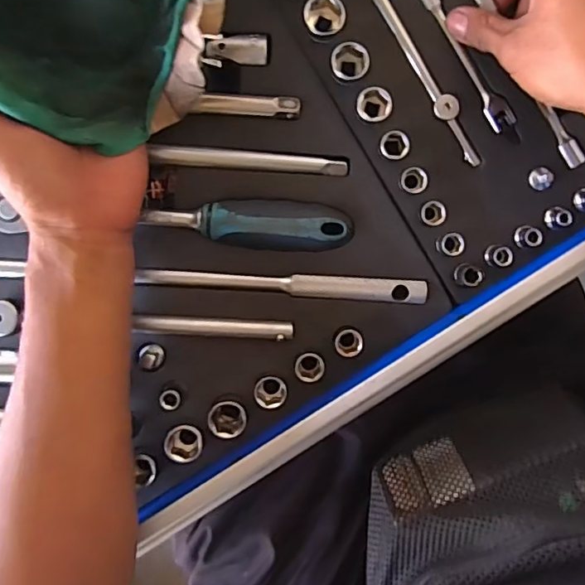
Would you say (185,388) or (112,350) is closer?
(112,350)

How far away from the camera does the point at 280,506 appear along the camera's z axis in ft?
1.404

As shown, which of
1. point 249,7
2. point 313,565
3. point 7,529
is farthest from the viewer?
point 313,565

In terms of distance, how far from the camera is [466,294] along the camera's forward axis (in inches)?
14.57

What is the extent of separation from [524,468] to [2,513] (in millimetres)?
314

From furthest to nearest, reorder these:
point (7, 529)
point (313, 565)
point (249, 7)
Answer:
point (313, 565) > point (249, 7) > point (7, 529)

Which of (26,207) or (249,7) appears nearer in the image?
(26,207)

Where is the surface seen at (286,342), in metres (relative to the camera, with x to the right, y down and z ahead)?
(-0.003, 0.033, 0.379)

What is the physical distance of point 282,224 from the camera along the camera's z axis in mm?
363

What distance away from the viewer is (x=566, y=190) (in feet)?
1.221

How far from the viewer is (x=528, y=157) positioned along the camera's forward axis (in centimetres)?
37.0

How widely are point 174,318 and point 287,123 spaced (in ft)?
0.509

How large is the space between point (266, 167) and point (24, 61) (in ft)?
0.505

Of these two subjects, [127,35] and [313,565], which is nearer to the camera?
[127,35]

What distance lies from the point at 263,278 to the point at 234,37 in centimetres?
16.7

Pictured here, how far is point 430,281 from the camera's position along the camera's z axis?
1.230ft

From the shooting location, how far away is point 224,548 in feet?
1.458

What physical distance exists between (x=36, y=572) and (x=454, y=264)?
30.1 centimetres

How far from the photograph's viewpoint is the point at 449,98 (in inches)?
14.22

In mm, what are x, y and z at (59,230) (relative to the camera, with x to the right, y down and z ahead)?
(-133, -37, 320)

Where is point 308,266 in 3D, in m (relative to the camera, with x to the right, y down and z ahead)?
(0.012, -0.019, 0.378)

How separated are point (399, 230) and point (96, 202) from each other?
0.651 feet

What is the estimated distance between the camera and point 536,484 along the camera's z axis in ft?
1.183
